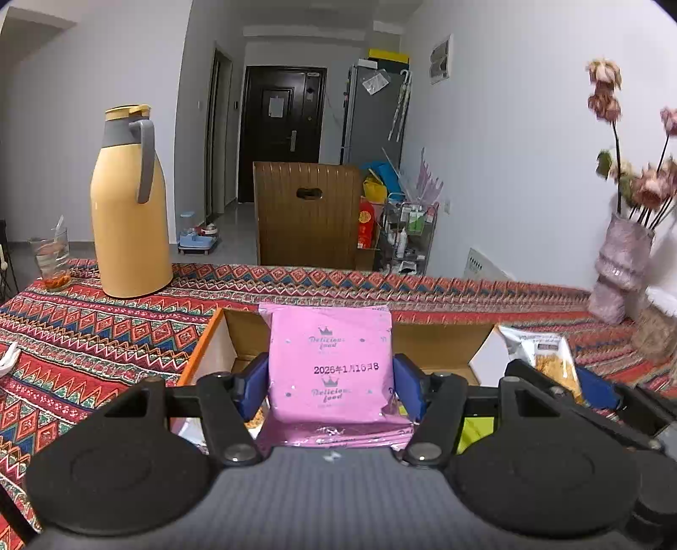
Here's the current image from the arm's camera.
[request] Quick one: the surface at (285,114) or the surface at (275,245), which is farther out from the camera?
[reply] The surface at (285,114) is the more distant one.
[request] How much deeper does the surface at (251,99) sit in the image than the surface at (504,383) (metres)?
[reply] Depth difference is 3.87 m.
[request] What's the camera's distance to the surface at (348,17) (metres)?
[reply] Depth: 2.86 m.
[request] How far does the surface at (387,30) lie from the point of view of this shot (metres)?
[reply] I'd estimate 2.70 m.
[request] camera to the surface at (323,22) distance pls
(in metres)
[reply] Around 3.08 m.
